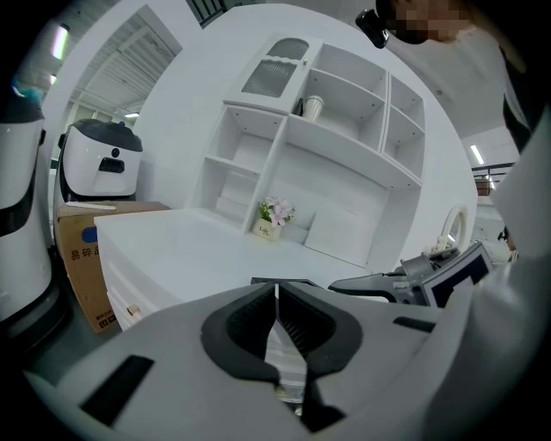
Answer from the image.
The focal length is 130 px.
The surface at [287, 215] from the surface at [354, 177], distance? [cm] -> Estimated: 47.0 cm.
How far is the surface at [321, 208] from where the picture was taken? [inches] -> 27.1 in or so.
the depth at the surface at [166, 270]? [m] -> Around 0.173 m.
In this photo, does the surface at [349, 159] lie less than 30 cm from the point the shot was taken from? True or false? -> false
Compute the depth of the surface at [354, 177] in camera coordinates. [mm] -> Roughly 651 mm.
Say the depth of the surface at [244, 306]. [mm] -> Estimated at 67 mm.
